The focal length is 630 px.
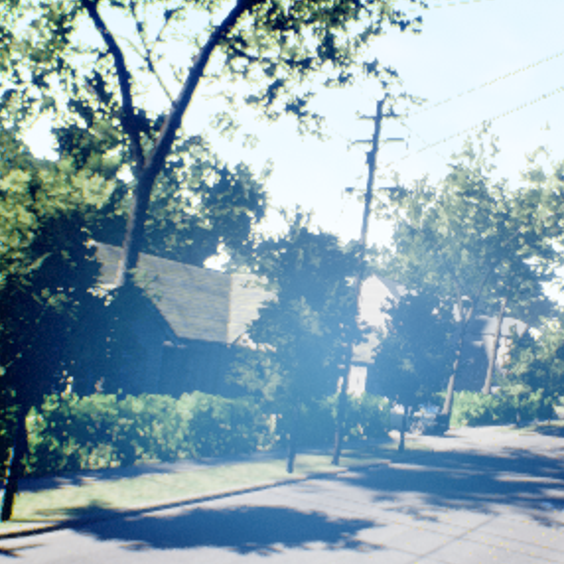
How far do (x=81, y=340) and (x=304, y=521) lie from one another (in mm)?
5830

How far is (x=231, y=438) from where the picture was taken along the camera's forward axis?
20.2 metres

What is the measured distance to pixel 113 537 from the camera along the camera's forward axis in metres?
11.8

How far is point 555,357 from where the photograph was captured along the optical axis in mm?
43710

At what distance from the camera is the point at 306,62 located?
2239 cm

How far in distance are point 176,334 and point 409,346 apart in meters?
11.3

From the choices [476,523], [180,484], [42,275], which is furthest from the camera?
[180,484]

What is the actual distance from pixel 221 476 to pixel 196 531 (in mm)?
4599

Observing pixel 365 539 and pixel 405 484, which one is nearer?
pixel 365 539

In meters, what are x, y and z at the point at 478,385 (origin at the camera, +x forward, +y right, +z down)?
(72.05, 23.67, 12.47)

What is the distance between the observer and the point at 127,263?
2099cm

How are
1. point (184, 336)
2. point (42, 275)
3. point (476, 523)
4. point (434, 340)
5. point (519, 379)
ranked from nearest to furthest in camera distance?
point (42, 275), point (476, 523), point (434, 340), point (184, 336), point (519, 379)

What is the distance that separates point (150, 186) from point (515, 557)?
1528cm

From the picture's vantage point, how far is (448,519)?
14353 millimetres

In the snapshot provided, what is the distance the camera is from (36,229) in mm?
11663

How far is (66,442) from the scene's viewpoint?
16986mm

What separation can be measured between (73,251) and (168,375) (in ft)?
67.2

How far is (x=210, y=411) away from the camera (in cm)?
1948

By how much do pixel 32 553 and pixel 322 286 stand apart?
990 centimetres

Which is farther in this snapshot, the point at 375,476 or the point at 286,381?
the point at 375,476

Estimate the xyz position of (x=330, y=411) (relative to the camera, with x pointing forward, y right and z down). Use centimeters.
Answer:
(2426, 203, 499)

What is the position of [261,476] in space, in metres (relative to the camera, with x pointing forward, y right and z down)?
(17.33, -0.39, 5.24)

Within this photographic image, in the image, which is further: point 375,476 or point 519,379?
point 519,379
